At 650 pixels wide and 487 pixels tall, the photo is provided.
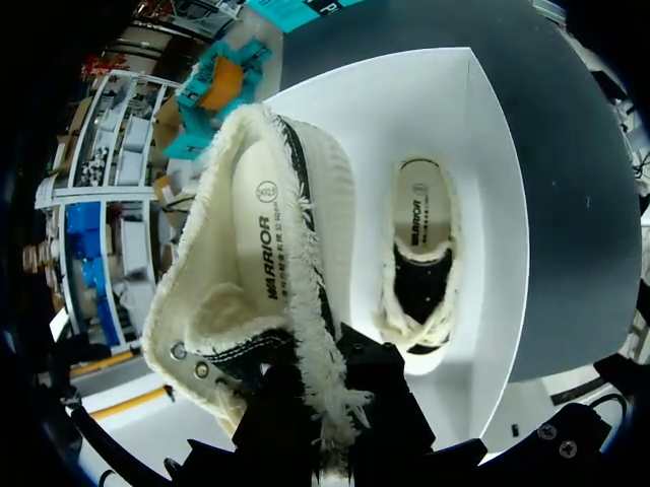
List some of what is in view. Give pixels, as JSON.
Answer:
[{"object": "cream shoe", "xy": [253, 274]}]

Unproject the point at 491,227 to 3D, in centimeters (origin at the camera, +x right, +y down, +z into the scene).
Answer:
(18.0, -2.5, 19.3)

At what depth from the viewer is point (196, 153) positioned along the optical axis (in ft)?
4.329

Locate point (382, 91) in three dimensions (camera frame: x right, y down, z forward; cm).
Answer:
(5.1, -15.9, 16.8)

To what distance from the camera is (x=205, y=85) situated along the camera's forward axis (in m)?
0.904

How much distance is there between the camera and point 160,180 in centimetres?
123.6

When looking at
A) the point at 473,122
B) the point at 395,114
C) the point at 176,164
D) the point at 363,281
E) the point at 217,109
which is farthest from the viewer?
the point at 176,164

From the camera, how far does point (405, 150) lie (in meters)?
0.247

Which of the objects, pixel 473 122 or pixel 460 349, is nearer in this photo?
pixel 473 122

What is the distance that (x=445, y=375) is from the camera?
0.242m

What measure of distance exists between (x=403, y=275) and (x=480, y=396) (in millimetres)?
179

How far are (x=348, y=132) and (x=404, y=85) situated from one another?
0.123 metres

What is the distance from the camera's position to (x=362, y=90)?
168 millimetres

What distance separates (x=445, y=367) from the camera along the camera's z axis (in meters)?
0.242

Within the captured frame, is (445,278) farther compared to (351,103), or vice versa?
(351,103)

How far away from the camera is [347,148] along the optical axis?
0.283m

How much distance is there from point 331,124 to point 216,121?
1633 millimetres

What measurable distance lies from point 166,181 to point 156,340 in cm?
182.2
